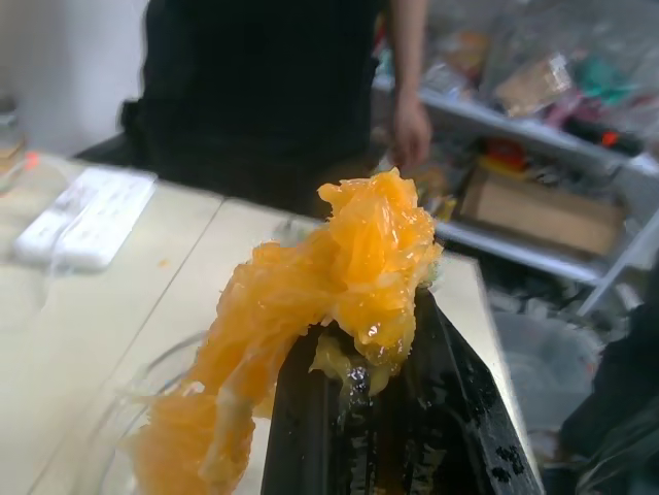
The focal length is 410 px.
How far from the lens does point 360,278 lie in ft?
0.224

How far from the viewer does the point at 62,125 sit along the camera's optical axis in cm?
86.3

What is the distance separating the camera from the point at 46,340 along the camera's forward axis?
34.2cm

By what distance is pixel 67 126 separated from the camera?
2.852 feet

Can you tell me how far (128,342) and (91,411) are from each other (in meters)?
0.067

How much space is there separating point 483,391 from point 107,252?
1.434 ft

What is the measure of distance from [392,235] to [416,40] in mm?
700

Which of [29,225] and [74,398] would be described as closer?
[74,398]

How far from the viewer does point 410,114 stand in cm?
70.4

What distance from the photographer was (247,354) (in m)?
0.081

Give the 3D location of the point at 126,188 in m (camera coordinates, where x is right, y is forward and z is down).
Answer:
(-0.256, 0.512, -0.074)

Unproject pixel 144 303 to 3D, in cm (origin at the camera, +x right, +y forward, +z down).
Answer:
(-18.0, 39.7, 5.7)

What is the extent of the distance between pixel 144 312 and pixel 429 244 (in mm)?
374

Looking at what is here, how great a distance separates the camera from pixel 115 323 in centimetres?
37.1

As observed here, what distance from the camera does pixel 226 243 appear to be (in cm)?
50.0

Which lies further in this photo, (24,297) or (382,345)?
(24,297)

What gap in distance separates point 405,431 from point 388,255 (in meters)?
0.028

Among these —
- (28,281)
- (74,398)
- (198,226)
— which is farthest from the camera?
(198,226)

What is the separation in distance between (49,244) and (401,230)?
0.439 m

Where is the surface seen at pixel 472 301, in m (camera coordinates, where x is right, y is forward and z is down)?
(0.193, 0.532, 0.073)

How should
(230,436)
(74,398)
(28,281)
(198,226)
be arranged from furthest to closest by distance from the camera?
1. (198,226)
2. (28,281)
3. (74,398)
4. (230,436)

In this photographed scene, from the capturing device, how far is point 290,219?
1.880 feet

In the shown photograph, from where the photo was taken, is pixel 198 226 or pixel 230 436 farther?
pixel 198 226
